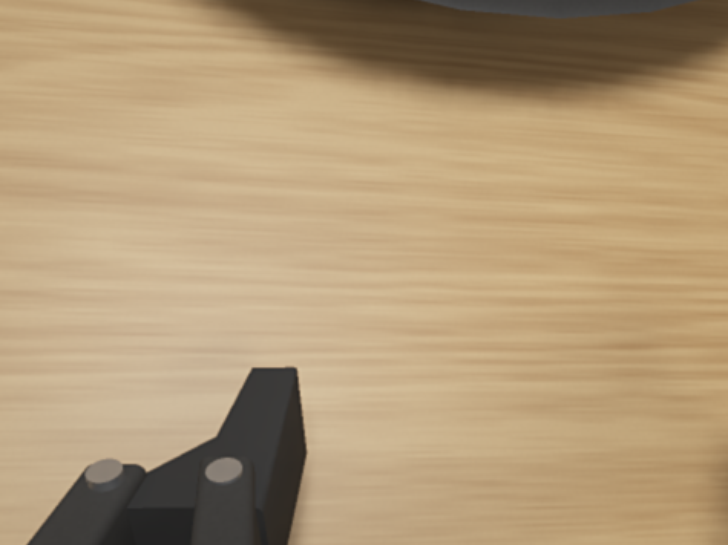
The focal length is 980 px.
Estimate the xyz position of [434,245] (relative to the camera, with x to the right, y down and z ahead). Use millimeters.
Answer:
(13, -5, 175)

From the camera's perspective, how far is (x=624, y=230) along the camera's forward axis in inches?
7.13

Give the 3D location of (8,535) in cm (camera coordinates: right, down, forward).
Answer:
(-5.2, 3.9, 15.1)

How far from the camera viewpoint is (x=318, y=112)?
0.595 feet

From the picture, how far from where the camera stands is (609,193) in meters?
0.183

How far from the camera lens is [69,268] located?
166mm

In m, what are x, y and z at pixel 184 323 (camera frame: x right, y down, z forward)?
(-0.029, 0.008, 0.165)

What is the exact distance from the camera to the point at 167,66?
0.181 meters

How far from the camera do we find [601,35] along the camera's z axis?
0.641 feet

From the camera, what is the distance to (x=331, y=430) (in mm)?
162

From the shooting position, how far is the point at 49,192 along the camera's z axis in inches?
6.70

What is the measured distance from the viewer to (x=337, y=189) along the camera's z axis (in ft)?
0.580
